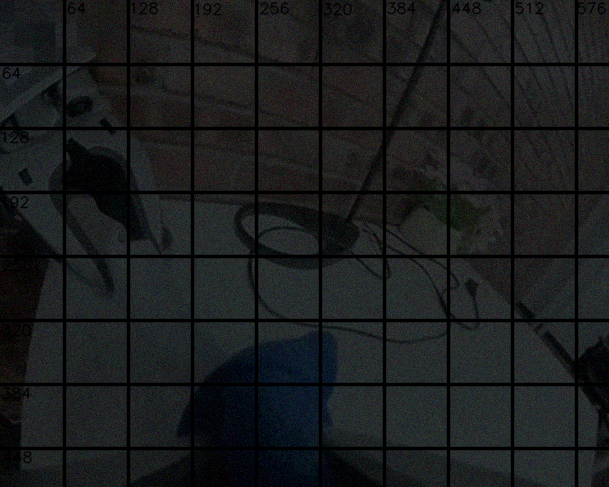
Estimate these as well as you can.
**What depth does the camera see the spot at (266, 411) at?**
roughly 2.9 in

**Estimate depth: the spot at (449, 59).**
roughly 16.6 in

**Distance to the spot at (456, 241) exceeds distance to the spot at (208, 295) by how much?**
roughly 12.2 in

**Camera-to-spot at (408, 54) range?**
roughly 15.1 in

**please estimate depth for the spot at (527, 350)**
roughly 16.1 in

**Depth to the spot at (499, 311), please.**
roughly 19.3 in

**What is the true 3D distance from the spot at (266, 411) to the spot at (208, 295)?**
roughly 6.9 in

